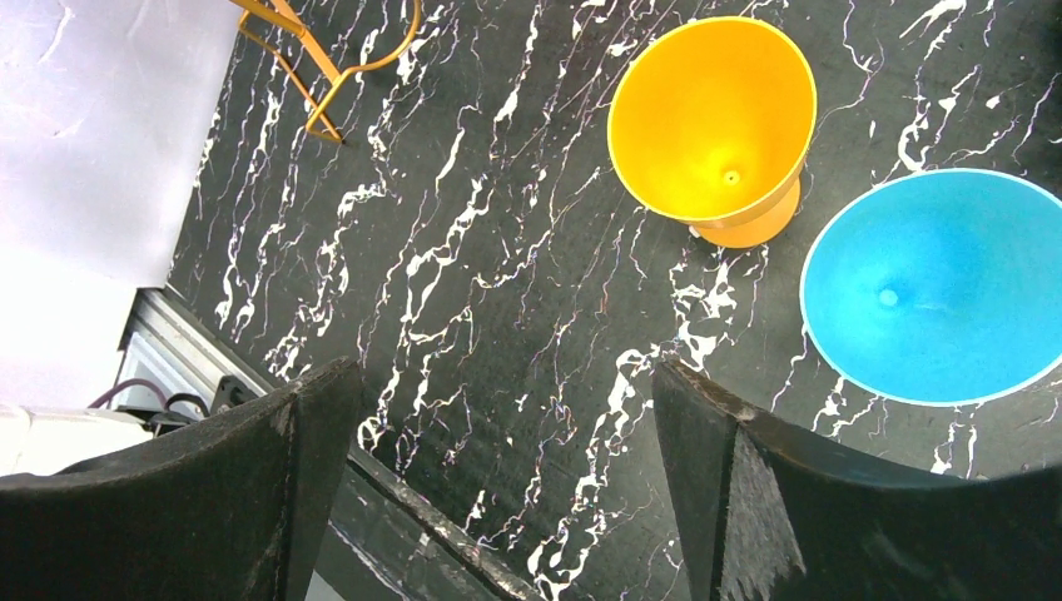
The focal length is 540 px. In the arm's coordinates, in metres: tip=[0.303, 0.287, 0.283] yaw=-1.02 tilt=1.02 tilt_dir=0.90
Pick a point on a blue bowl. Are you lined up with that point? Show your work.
Blue bowl: pixel (931, 278)
Spot straight below the gripper: (697, 350)
Error right in the image ≈ 0.128 m
Error up in the image ≈ 0.036 m
Image right, in the arm's axes = (cos(yaw), sin(yaw)) = (cos(-1.02), sin(-1.02)) = (0.523, -0.852)
Image up, in the arm's axes = (-sin(yaw), cos(yaw)) = (0.852, 0.523)
Move = error right × image right + error up × image up = 0.128 × (0.523, -0.852) + 0.036 × (0.852, 0.523) = (0.098, -0.090) m
New position = tip + move = (0.303, 0.287) + (0.098, -0.090) = (0.401, 0.197) m
Length of the move = √(0.098² + (-0.090)²) = 0.133 m
Lined up (within 0.02 m)? 0.133 ≥ 0.02, so no
